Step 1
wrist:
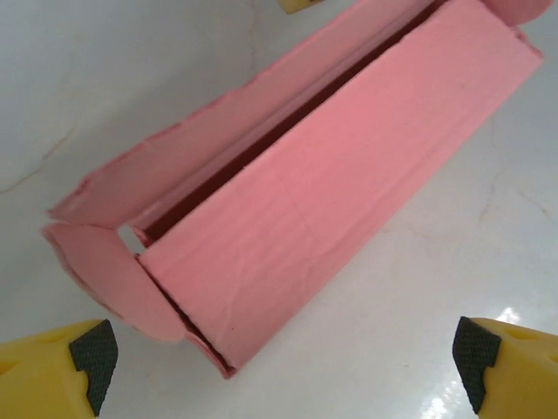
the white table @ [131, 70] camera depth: 22 cm
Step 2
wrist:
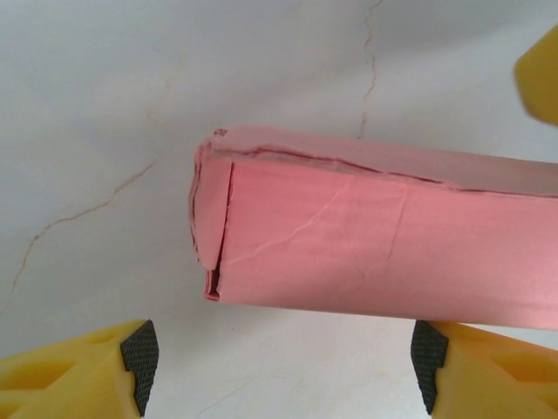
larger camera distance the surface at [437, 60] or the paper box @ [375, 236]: the surface at [437, 60]
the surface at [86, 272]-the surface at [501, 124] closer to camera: the surface at [86, 272]
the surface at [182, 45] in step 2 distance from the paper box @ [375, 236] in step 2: 19 cm
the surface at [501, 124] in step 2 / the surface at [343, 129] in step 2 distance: 10 cm
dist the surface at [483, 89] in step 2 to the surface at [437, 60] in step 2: 3 cm
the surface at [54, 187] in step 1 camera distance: 19 cm
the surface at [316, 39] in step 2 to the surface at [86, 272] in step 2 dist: 19 cm
